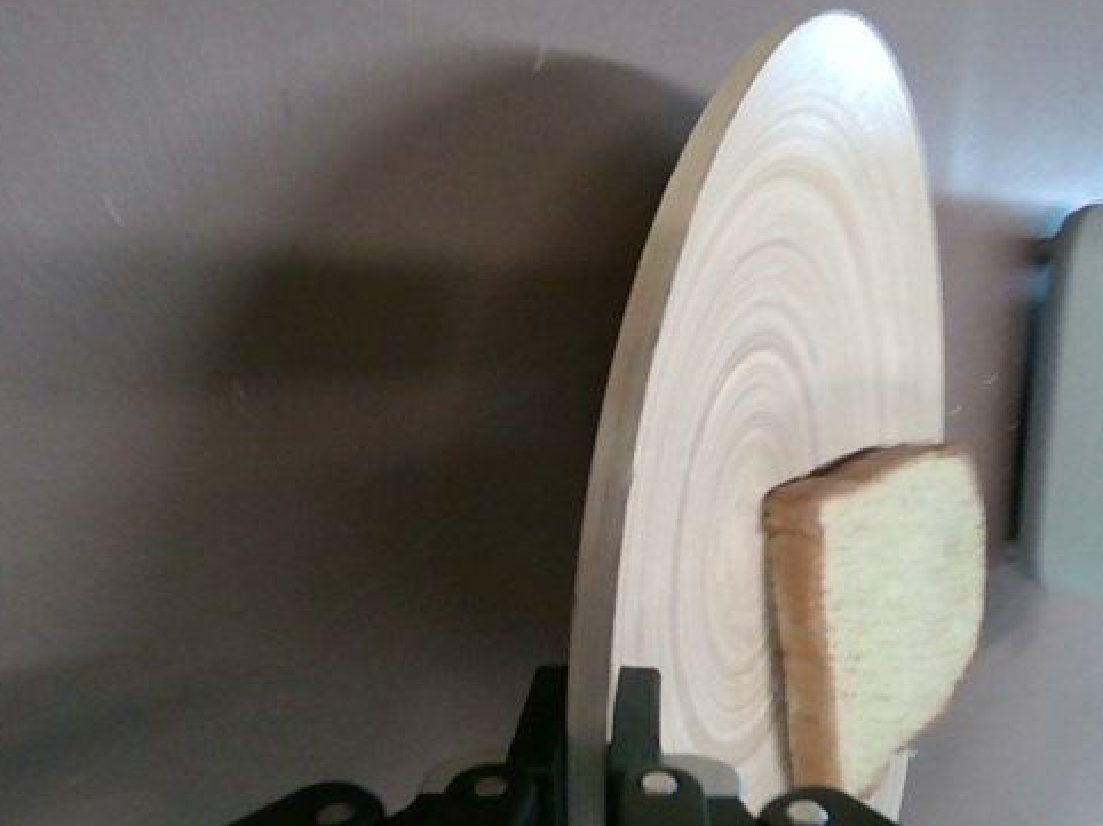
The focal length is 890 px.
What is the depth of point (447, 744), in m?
0.248
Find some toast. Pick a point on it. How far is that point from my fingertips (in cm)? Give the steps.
Where the fingertips would meet: at (594, 754), depth ~ 16.4 cm
Toast: at (893, 593), depth ~ 29.9 cm
Ahead = object depth - fingertip depth = 29.9 - 16.4 = 13.5 cm
Right of the fingertips ~ 9.2 cm
Down from the fingertips ~ -0.3 cm
Total distance = sqrt(ahead**2 + right**2 + down**2) = sqrt(13.5**2 + 9.2**2 + (-0.3)**2) = 16.3 cm
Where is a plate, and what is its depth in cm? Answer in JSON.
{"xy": [783, 316], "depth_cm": 25.5}
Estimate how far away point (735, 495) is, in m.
0.245
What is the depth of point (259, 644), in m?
0.204
